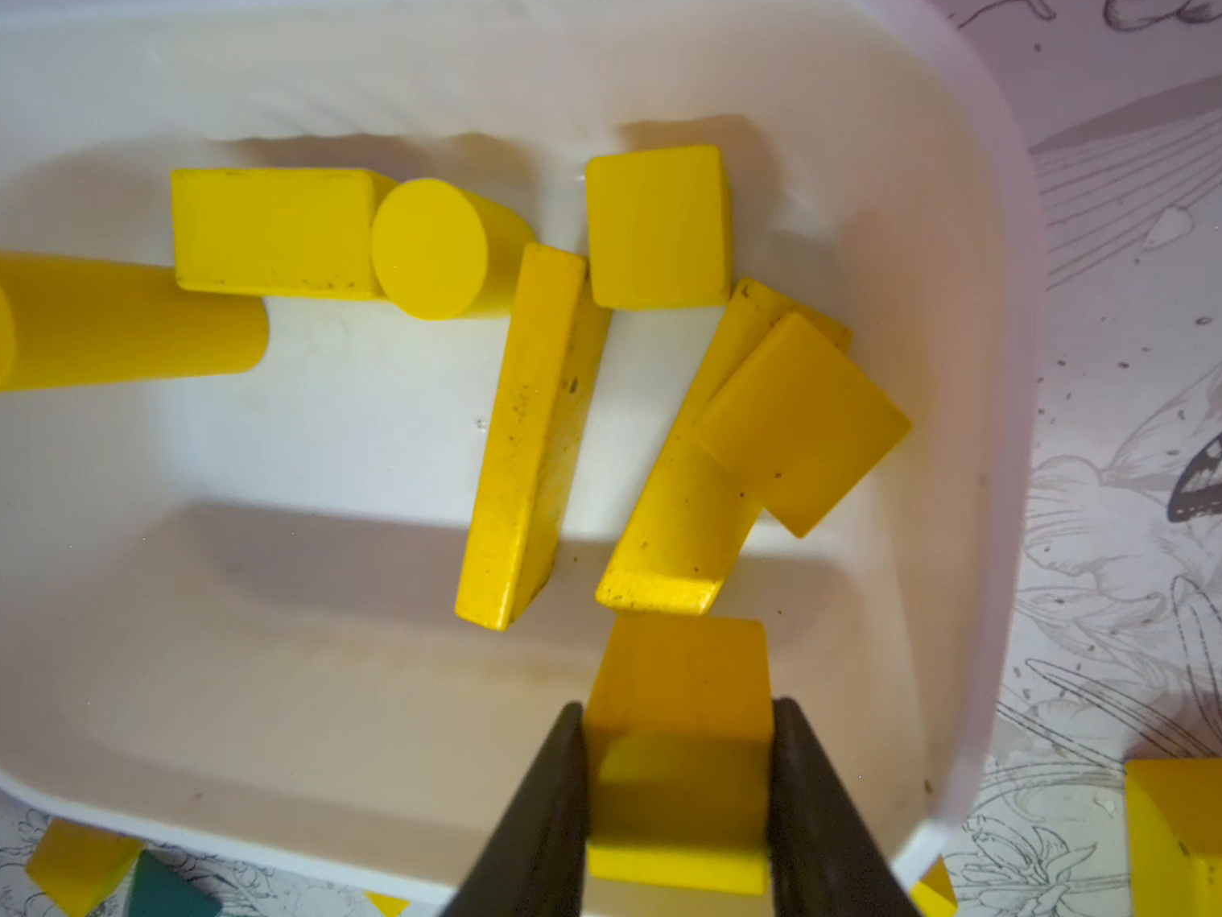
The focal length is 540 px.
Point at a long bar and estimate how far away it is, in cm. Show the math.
Location: (534, 427)
Edge pixels: (497, 629), (573, 254)
Size in pixels = sqrt((573 - 497)^2 + (629 - 254)^2) = 383 px
Real size: about 9.0 cm
Depth = focal length * real size / size in pixels = 540 * 9.0 / 383 = 12.7 cm
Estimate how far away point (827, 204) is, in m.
0.131
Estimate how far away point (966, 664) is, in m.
0.089
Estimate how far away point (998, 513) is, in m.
0.084
